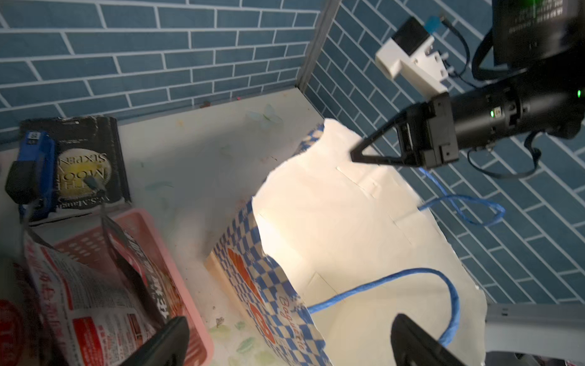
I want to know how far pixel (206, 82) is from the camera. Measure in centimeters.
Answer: ~60.4cm
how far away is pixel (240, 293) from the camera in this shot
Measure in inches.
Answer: ~12.1in
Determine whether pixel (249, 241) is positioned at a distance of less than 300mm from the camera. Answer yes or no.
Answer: yes
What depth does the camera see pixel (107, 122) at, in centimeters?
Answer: ~47.1cm
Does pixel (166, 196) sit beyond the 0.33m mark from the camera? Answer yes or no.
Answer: yes
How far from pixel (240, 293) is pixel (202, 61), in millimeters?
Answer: ~528mm
